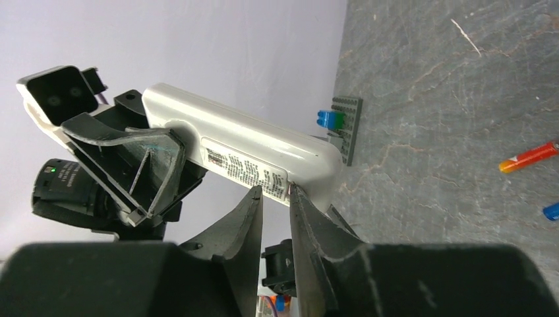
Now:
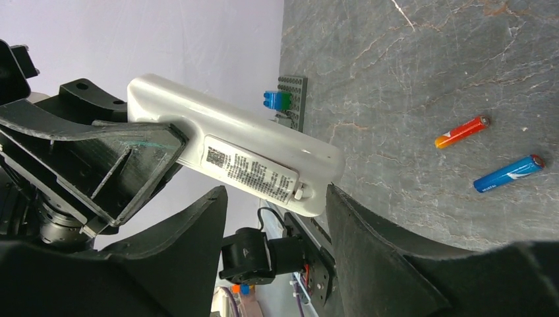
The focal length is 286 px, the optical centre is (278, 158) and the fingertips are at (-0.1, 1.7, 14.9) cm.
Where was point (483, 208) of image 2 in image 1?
[554, 237]
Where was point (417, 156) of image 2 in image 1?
[478, 179]
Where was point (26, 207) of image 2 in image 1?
[105, 196]
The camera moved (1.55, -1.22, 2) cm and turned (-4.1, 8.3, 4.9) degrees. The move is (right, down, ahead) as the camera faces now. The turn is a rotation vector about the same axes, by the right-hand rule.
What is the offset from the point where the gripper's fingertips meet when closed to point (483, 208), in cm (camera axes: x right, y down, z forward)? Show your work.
Match in image 1: (554, 237)
Lens distortion: small
Corrected for the turn = (554, 237) rotated by (4.1, -8.3, -4.9) degrees = (485, 189)
Disparity in y = 189 − 208 = -19 px
Pixels from centre = 189 − 158 = 31 px
Depth = (focal length × move down − pixels from centre × move ahead) / disparity = (286 × (-1.22) − 31 × 2) / (-19) = (-348.92 − 62) / (-19) = -410.92 / (-19) = 21.6 cm
Right of the camera ≈ 15.7 cm
Down from the camera ≈ 3.8 cm
Offset = (right, down, depth) − fingertips = (15.7, 3.8, 21.6) − (-0.1, 1.7, 14.9) = (15.8, 2.1, 6.7) cm
If I closed now, would that point be between the fingertips? no
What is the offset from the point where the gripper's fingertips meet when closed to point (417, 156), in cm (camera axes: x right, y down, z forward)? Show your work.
Match in image 1: (478, 179)
Lens distortion: small
Corrected for the turn = (478, 179) rotated by (4.1, -8.3, -4.9) degrees = (422, 144)
Disparity in y = 144 − 156 = -12 px
Pixels from centre = 144 − 158 = -14 px
Depth = (focal length × move down − pixels from centre × move ahead) / disparity = (286 × (-1.22) − (-14) × 2) / (-12) = (-348.92 − (-28)) / (-12) = -320.92 / (-12) = 26.7 cm
Right of the camera ≈ 13.2 cm
Down from the camera ≈ -0.3 cm
Offset = (right, down, depth) − fingertips = (13.2, -0.3, 26.7) − (-0.1, 1.7, 14.9) = (13.3, -2.0, 11.8) cm
If I closed now, would that point be between the fingertips? no
